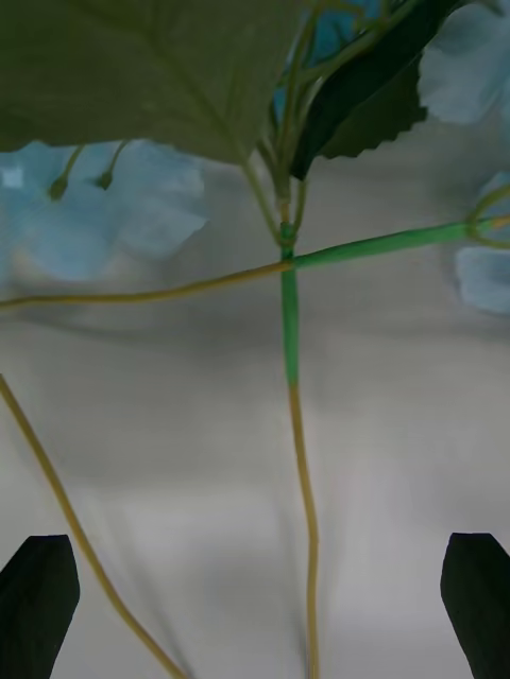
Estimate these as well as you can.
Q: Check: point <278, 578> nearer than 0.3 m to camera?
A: Yes
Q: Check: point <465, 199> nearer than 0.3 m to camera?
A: Yes
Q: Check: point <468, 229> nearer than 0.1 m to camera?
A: No
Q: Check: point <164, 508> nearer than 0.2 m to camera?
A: Yes
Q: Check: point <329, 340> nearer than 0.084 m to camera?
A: No
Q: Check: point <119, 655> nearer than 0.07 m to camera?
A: No
